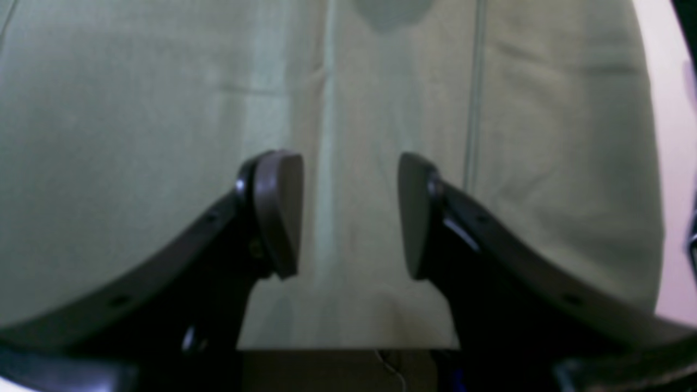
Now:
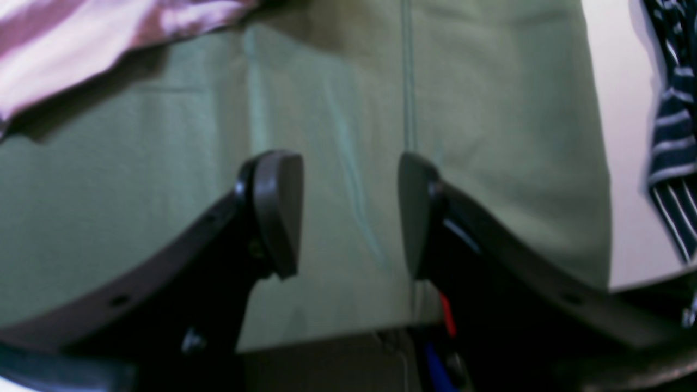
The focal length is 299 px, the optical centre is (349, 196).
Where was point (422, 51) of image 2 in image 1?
[490, 85]
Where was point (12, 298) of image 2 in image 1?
[78, 269]
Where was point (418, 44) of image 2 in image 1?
[487, 78]
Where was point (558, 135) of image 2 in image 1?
[615, 184]
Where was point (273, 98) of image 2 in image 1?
[345, 111]
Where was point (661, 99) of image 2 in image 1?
out of view
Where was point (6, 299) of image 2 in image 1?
[72, 269]
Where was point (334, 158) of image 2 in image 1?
[395, 176]
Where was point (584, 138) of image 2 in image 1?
[641, 190]
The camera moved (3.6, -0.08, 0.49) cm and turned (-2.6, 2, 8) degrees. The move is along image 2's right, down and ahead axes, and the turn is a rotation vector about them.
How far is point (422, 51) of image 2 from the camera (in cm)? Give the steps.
In image 1: (490, 85)
Lens distortion: small
Corrected for the turn = (490, 85) rotated by (2.6, -2, -8) degrees = (462, 53)
Parallax in x = 462 - 422 = 40 px
Pixels from centre = 462 - 349 = 113 px
Depth = (focal length × move right - pixels from centre × move ahead) / parallax = (299 × 3.6 - 113 × 0.49) / 40 = (1076.4 - 55.37) / 40 = 1021.03 / 40 = 25.5 cm
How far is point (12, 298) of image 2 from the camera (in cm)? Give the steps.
In image 1: (78, 269)
Lens distortion: too large to triangulate
Estimated depth ≈ 17.9 cm
